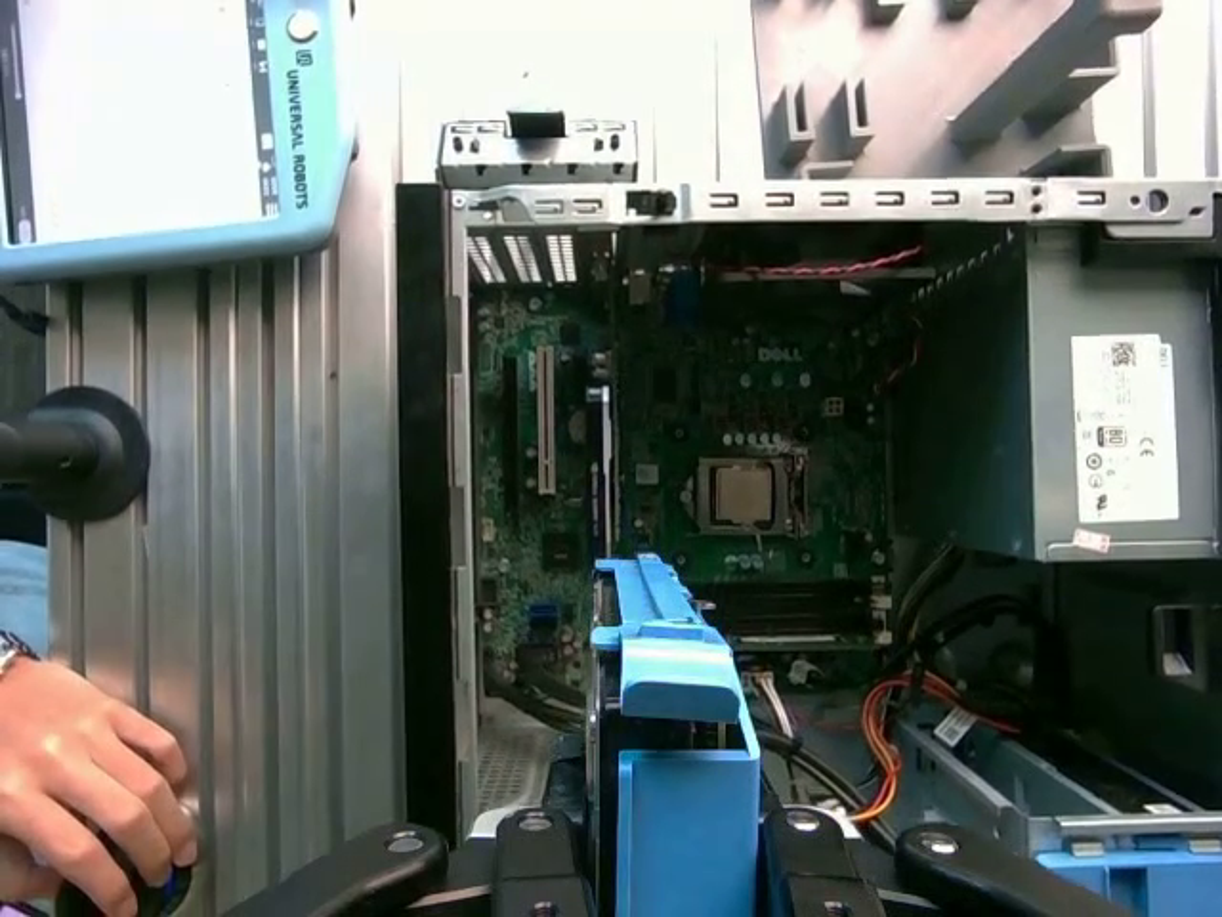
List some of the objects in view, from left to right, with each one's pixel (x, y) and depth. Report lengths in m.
- wristwatch: [12, 648]; 0.450 m
- blue tablet: [138, 134]; 0.436 m
- green computer motherboard: [732, 434]; 0.448 m
- orange cable: [886, 755]; 0.399 m
- metal power supply unit: [1060, 405]; 0.311 m

